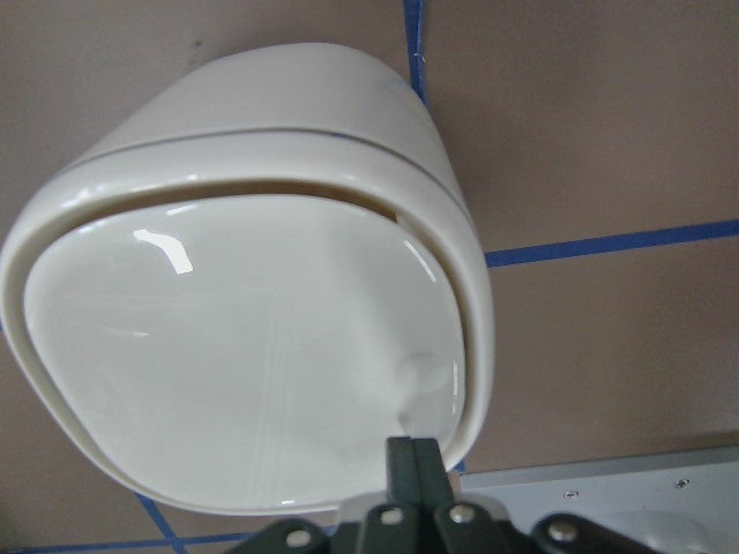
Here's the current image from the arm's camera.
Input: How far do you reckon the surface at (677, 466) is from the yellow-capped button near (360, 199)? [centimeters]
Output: Not in this picture
